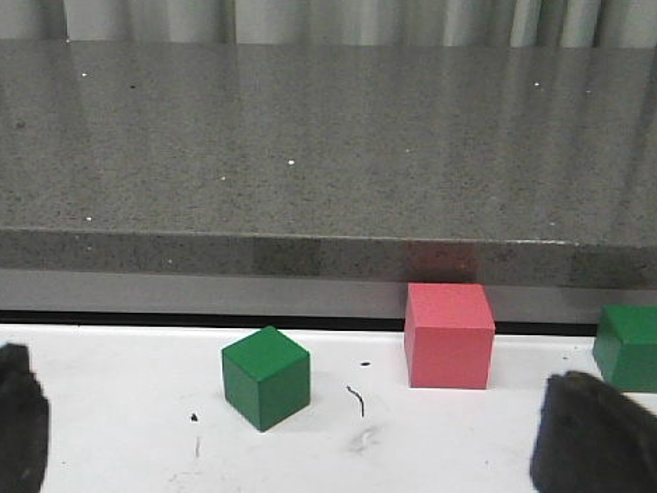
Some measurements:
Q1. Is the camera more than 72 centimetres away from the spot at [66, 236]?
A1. no

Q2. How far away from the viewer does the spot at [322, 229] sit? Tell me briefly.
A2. Estimated at 56.5 centimetres.

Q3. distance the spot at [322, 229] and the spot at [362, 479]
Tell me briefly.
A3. approx 20.1 centimetres

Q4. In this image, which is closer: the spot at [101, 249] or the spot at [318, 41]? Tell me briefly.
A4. The spot at [101, 249] is nearer the lens.

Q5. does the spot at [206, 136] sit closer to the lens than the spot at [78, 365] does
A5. no

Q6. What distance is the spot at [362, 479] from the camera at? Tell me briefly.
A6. I'd say 46.2 centimetres.

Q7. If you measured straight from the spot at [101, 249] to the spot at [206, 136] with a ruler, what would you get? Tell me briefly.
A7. Best guess: 22.3 centimetres.

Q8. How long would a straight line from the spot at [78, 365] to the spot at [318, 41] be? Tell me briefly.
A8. roughly 76.7 centimetres

